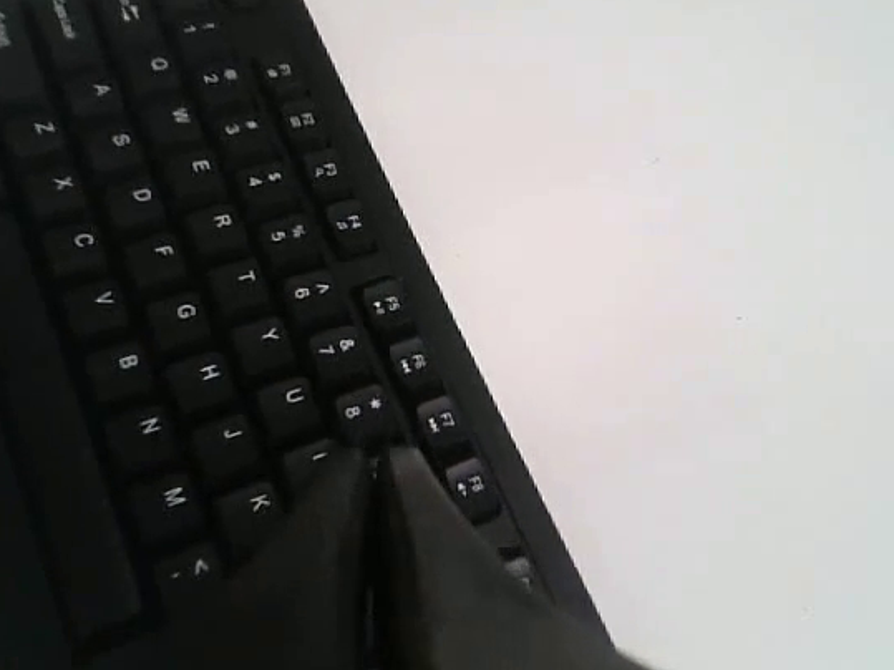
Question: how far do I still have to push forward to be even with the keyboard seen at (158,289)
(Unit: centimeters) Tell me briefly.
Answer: Around 11.3 cm to go.

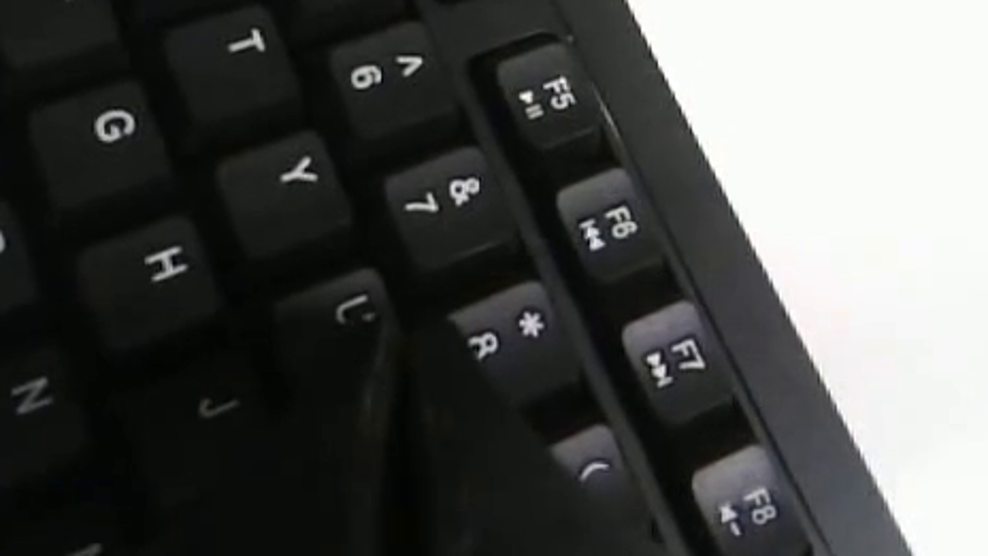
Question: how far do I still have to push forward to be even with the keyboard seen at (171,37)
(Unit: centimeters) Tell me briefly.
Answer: Around 3.1 cm to go.

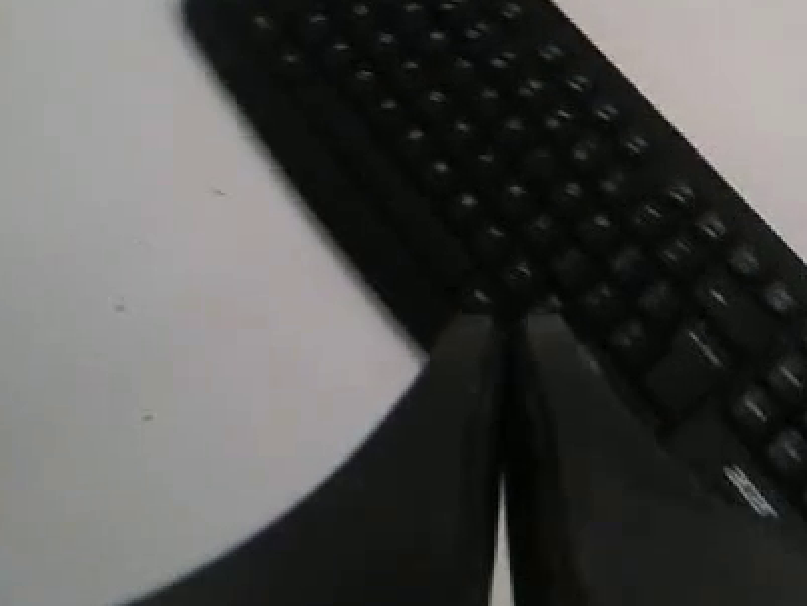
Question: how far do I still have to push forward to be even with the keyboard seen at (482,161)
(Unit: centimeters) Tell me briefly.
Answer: Around 29.4 cm to go.

